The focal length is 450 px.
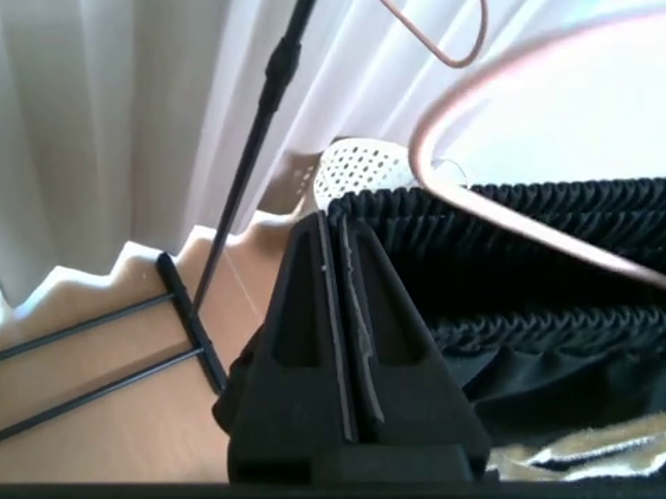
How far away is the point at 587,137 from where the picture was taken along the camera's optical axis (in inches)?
48.61

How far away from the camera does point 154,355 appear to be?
110.9 cm

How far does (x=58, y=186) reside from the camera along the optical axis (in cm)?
86.5

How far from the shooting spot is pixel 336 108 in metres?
1.080

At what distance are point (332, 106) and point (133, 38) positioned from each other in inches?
18.63

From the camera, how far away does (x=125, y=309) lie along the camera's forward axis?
113.2 centimetres

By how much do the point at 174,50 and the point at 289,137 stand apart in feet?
1.271

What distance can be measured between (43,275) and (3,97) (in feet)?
1.816

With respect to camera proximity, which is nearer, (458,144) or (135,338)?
(135,338)

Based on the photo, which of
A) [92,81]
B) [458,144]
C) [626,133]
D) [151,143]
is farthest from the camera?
[458,144]

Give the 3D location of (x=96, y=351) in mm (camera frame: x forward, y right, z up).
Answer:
(1059, -578, -250)

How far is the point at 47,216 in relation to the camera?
940mm

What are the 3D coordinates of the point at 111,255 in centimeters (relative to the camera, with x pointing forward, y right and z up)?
(112.8, -57.3, -1.6)

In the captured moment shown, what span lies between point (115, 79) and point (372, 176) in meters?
0.809

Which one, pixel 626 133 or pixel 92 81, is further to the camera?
pixel 626 133

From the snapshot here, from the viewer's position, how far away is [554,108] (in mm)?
1280

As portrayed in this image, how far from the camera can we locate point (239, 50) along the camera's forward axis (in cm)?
82.7

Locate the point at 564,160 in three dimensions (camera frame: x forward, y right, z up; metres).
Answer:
(1.295, 0.636, 0.248)

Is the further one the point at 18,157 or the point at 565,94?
the point at 565,94

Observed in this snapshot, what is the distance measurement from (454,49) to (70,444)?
4.139ft

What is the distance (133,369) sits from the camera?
1.071 m

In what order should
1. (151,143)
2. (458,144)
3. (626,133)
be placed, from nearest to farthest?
(151,143) → (626,133) → (458,144)

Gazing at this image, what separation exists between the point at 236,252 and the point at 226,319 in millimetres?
220
